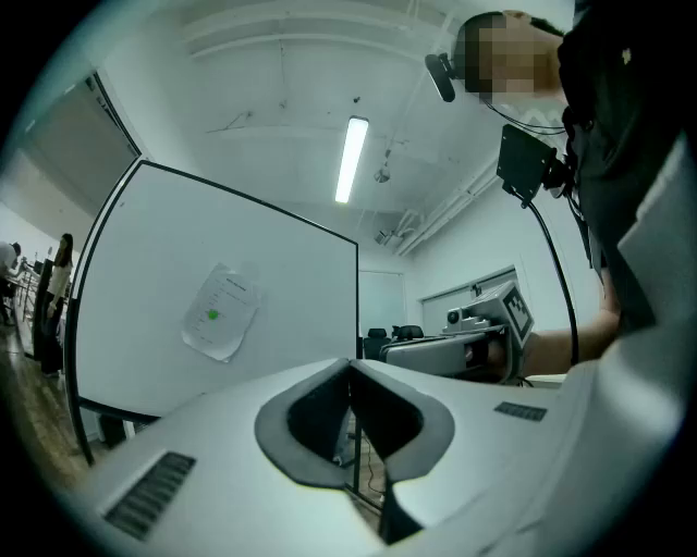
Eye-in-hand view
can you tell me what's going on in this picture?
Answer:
it's a fisheye view past a pair of gripper jaws in a bright room, with a whiteboard on the left, a person in dark clothes holding a device on the right, and a couple of people in the background.
From the camera, how far is pixel column 285, row 366 (metres)?
Answer:
~0.55 metres
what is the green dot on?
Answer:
the green dot is on the white sheet that's on the whiteboard.
Which sits closer to the camera, the paper seen at column 221, row 312 or pixel column 461, row 231, in this frame?
Answer:
the paper seen at column 221, row 312
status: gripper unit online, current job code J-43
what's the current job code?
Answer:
the current job code is J-43.
Which object has the greater depth, pixel column 444, row 232 or pixel column 260, row 151?
Answer:
pixel column 444, row 232
Estimate how far pixel column 444, row 232 lies from the paper seen at column 221, row 312 in the physical scene. Report lengths in metres.
Answer:
~3.44 metres
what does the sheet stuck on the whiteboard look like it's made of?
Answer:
it looks like it's made of paper.
